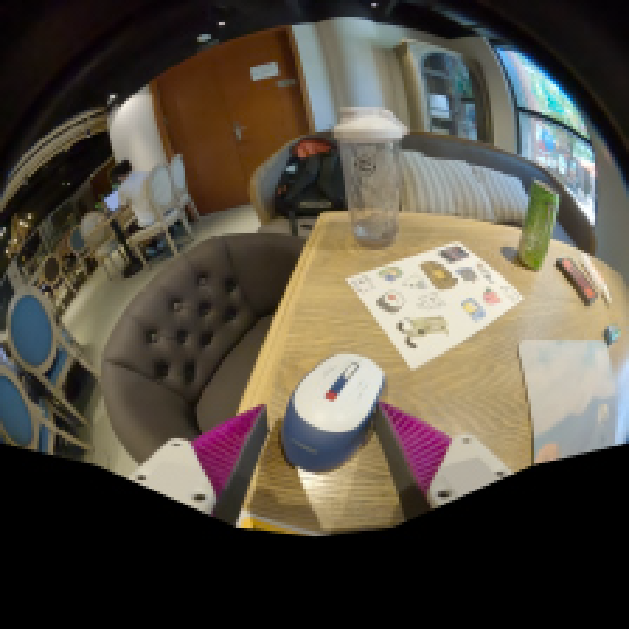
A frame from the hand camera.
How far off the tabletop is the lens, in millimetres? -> It's 210 mm up.
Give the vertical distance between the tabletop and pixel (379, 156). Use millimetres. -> It's 149 mm up.
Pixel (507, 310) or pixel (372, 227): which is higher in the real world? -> It's pixel (372, 227).
